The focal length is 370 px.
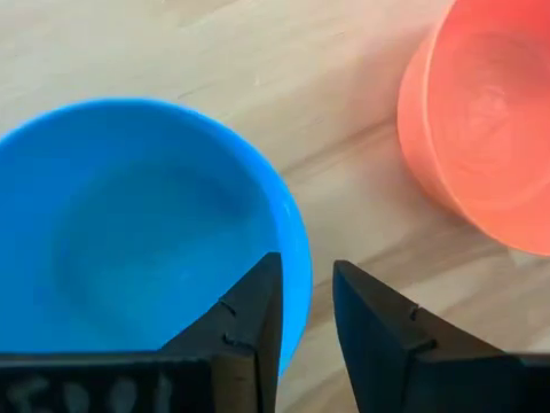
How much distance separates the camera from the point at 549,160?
18.8cm

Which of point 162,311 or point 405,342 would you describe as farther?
point 162,311

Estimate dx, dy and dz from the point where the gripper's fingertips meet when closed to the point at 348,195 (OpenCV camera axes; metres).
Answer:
(0.025, -0.025, 0.066)

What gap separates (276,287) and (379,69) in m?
0.127

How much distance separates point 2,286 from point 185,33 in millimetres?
124

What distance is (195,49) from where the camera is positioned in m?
0.161

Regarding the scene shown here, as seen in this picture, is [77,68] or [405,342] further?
[77,68]

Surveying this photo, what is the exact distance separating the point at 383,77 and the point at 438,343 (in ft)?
0.465

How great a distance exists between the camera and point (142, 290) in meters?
0.163

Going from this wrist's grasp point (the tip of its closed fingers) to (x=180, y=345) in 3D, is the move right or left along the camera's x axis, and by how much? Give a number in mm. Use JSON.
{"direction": "left", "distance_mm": 25}

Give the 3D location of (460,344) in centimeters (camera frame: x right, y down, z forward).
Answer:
(3.1, 2.3, 6.1)

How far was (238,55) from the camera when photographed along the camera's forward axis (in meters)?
0.164

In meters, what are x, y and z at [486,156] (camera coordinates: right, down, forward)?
(0.105, -0.025, 0.183)

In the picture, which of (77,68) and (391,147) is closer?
(77,68)

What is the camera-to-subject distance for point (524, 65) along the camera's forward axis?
0.182 meters

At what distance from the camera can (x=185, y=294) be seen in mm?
165

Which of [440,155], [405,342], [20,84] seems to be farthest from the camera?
[440,155]

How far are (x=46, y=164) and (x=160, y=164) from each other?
0.138ft

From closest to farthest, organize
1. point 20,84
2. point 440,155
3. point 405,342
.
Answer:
1. point 405,342
2. point 20,84
3. point 440,155

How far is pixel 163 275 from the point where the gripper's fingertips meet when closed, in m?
0.082

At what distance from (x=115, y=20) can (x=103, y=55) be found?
16 millimetres

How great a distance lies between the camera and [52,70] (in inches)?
6.08

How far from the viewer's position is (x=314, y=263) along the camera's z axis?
17.6 cm

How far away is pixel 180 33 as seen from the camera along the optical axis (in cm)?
16.0

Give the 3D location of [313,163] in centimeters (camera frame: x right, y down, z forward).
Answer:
(1.8, -2.0, 17.2)

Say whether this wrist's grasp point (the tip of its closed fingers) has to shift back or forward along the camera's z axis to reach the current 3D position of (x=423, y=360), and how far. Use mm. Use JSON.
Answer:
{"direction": "back", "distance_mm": 53}

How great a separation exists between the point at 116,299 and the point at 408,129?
5.73 inches
